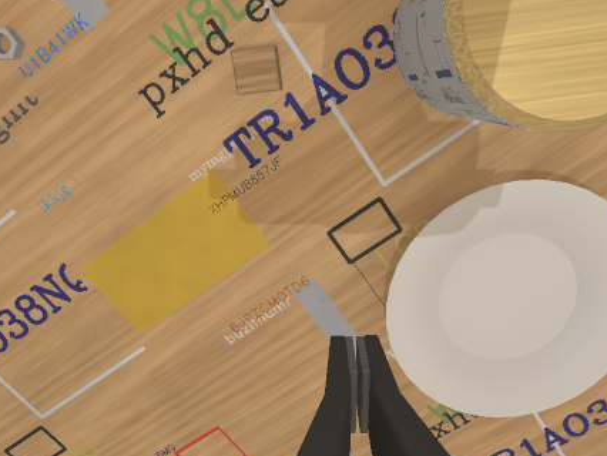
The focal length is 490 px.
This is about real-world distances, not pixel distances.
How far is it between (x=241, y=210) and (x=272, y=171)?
0.027 meters

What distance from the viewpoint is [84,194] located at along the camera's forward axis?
26.5 centimetres

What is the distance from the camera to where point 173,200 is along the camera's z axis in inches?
10.40

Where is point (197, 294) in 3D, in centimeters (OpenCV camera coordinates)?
(-6.1, 3.9, 27.8)

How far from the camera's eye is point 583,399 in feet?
0.944

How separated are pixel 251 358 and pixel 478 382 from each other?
13.5cm

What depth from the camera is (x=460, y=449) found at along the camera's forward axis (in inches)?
11.85

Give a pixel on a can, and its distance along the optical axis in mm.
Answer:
(554,22), 133 mm

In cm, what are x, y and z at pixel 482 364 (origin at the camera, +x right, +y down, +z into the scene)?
(10.6, 8.1, 27.7)

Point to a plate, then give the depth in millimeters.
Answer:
(517, 298), 267 millimeters

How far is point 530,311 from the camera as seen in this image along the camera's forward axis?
10.59 inches

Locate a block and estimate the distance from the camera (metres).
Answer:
(257, 69), 0.228 metres

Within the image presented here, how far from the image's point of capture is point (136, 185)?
263 millimetres

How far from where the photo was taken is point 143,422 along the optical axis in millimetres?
303

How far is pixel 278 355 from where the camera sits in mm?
287

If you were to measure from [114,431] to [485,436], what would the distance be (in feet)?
0.783
